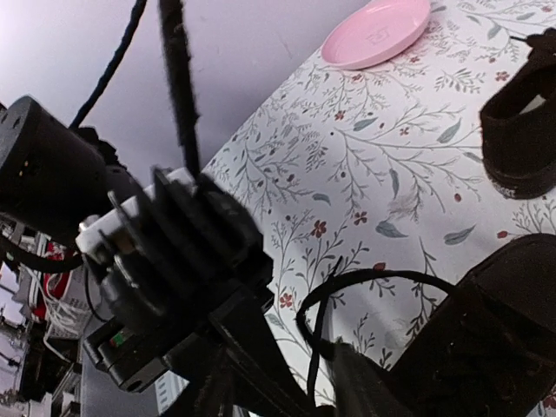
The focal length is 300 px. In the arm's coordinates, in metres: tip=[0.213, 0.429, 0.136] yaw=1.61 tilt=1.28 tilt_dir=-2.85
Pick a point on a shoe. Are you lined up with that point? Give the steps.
Shoe: at (481, 360)
Spot straight below the gripper: (386, 378)
Gap right in the picture ≈ 0.059 m
Gap up in the picture ≈ -0.008 m, ignoring height (the point only appears above the landing spot because of the viewpoint)
Picture right, in the arm's axes = (cos(yaw), sin(yaw)) = (cos(1.61), sin(1.61)) = (-0.039, 0.999)
Picture up, in the arm's axes = (-sin(yaw), cos(yaw)) = (-0.999, -0.039)
Move = gap right × picture right + gap up × picture up = 0.059 × (-0.039, 0.999) + (-0.008) × (-0.999, -0.039) = (0.006, 0.059) m
Target = tip + move = (0.213, 0.429) + (0.006, 0.059) = (0.219, 0.488) m
Distance to move = √(0.006² + 0.059²) = 0.059 m
Lined up (within 0.02 m)? 0.059 ≥ 0.02, so no
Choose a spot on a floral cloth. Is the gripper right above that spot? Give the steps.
Floral cloth: at (356, 167)
Spot straight below the gripper: (386, 378)
Gap right in the picture ≈ 0.006 m, ignoring height (the point only appears left of the landing spot because of the viewpoint)
Gap up in the picture ≈ 0.208 m
Picture right, in the arm's axes = (cos(yaw), sin(yaw)) = (cos(1.61), sin(1.61)) = (-0.039, 0.999)
Picture up, in the arm's axes = (-sin(yaw), cos(yaw)) = (-0.999, -0.039)
Move = gap right × picture right + gap up × picture up = 0.006 × (-0.039, 0.999) + 0.208 × (-0.999, -0.039) = (-0.208, -0.002) m
Target = tip + move = (0.213, 0.429) + (-0.208, -0.002) = (0.005, 0.427) m
Distance to move = √((-0.208)² + (-0.002)²) = 0.208 m
Lined up (within 0.02 m)? 0.208 ≥ 0.02, so no
